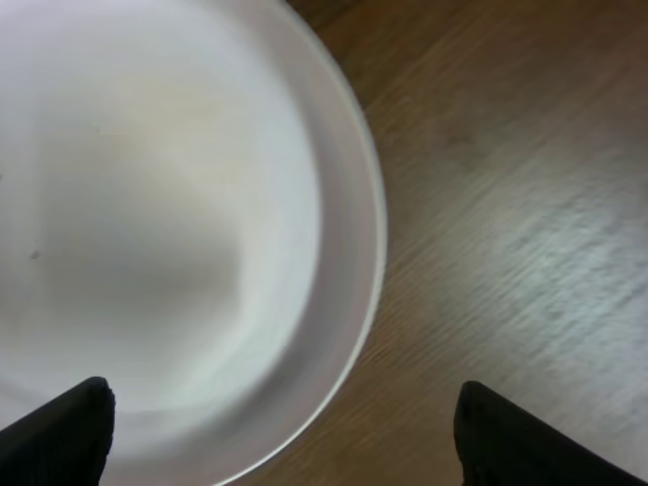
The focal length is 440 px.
[INFO] planar TCP move to the top plate @ (111, 231): Left 6.6 cm, then up 0.5 cm
[INFO] the top plate @ (111, 231) approach-axis distance ahead of gripper: 8.1 cm
